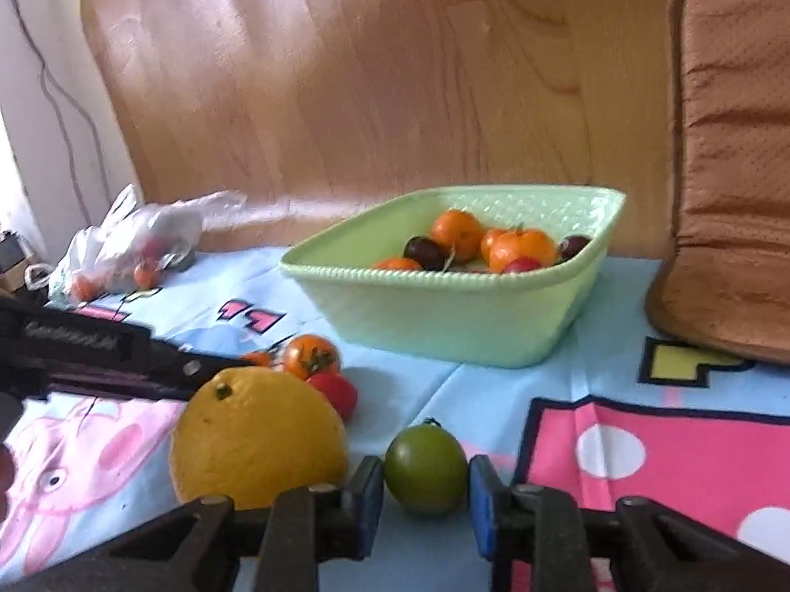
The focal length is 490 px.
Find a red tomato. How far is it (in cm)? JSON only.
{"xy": [345, 391], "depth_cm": 20.7}
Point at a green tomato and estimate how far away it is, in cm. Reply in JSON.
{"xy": [426, 462], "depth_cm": 13.2}
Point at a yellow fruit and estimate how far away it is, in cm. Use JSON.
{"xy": [258, 433], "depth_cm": 13.9}
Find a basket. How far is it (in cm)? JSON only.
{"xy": [487, 320], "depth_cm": 20.5}
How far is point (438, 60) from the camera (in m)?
0.335
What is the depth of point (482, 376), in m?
0.220
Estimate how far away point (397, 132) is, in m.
0.397
